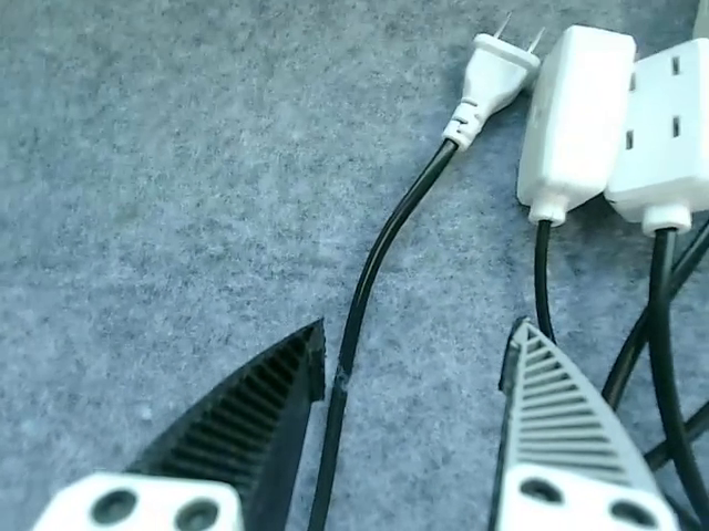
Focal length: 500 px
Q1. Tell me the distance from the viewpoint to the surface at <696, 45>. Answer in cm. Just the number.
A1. 13.7

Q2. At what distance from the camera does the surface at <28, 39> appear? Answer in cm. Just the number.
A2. 18.9

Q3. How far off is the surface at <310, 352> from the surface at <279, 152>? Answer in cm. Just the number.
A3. 7.8

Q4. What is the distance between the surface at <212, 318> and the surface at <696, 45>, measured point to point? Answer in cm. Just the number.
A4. 16.1

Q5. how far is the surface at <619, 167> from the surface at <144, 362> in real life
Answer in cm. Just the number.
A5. 15.1

